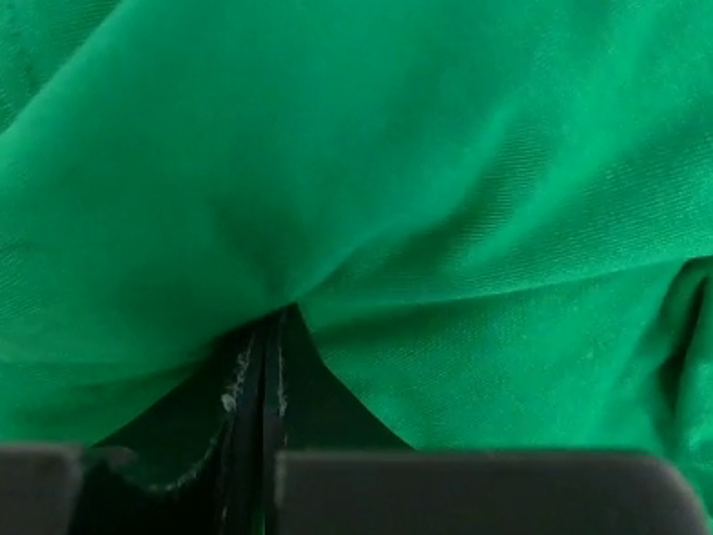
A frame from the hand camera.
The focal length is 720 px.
Pixel [389, 283] nearer to the lens than pixel [550, 369]? (yes/no)
yes
Say whether pixel [445, 211] is located less than 8.7 in from the camera that shot this. (yes/no)
yes
Pixel [525, 265] or pixel [138, 421]: which one is nearer the camera?
pixel [138, 421]
What's the depth to pixel [69, 35]? No need to be exact.
4 in
Distance from camera to pixel [556, 292]: does it exceed 10 in? (yes/no)
no
